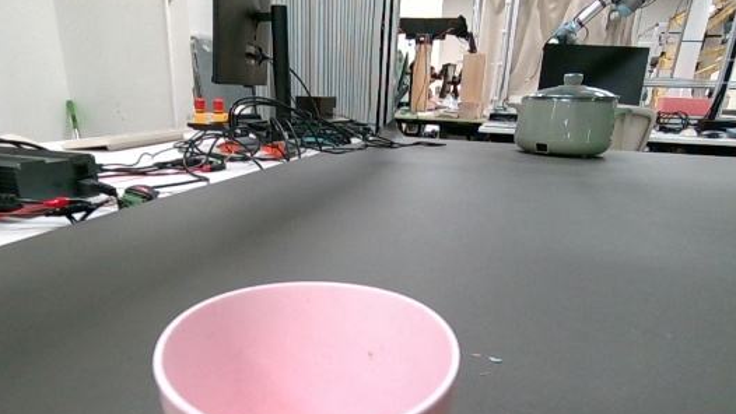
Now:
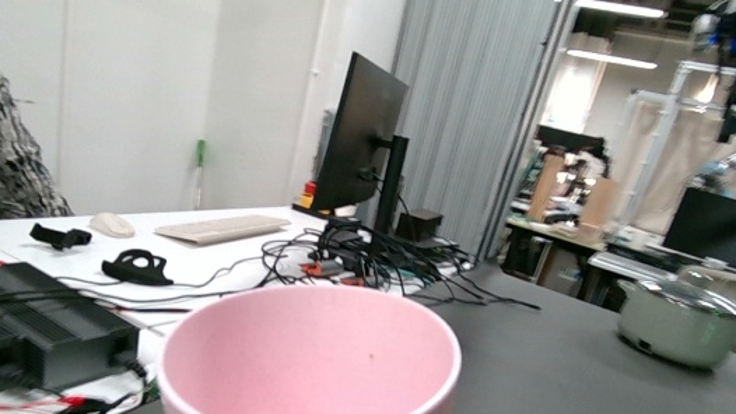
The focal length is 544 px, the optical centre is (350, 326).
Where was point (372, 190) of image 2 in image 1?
[264, 74]
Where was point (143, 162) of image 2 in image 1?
[15, 132]
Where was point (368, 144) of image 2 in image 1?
[250, 20]
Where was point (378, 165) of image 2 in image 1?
[263, 44]
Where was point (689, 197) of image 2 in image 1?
[548, 52]
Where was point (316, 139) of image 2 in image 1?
[190, 68]
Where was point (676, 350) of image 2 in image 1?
[568, 142]
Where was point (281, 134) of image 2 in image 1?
[153, 72]
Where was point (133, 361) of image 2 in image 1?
[98, 183]
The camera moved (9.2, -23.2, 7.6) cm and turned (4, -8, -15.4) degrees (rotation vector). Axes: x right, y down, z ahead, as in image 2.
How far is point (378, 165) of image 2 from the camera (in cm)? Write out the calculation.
In image 1: (263, 44)
Lens distortion: small
With the camera's turn undone = (263, 44) rotated by (-4, 8, 15.4) degrees = (410, 89)
Shift in y = 89 - 165 = -76 px
Pixels from centre = 89 - 326 = -237 px
Depth = (focal length * move down - pixels from centre * move ahead) / shift = (544 * (-23.2) - (-237) * 7.6) / (-76) = (-12620.8 - (-1801.2)) / (-76) = -10819.6 / (-76) = 142.4 cm
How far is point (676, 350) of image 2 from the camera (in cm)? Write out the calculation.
In image 1: (568, 142)
Lens distortion: small
With the camera's turn undone = (568, 142) rotated by (-4, 8, 15.4) degrees = (696, 249)
Shift in y = 249 - 350 = -101 px
Pixels from centre = 249 - 326 = -77 px
Depth = (focal length * move down - pixels from centre * move ahead) / shift = (544 * (-23.2) - (-77) * 7.6) / (-101) = (-12620.8 - (-585.2)) / (-101) = -12035.6 / (-101) = 119.2 cm
